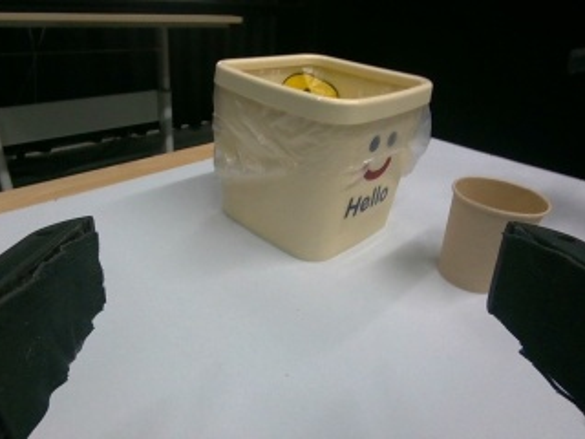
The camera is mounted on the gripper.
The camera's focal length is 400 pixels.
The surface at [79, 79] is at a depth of 1803 millimetres.
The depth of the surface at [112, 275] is 314 millimetres.
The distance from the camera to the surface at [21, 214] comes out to 378 millimetres.
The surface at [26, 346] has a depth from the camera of 62 millimetres.
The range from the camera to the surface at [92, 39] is 1802 millimetres.
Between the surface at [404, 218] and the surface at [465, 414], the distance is 244 millimetres.
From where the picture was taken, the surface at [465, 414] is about 245 millimetres away.
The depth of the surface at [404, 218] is 458 millimetres.
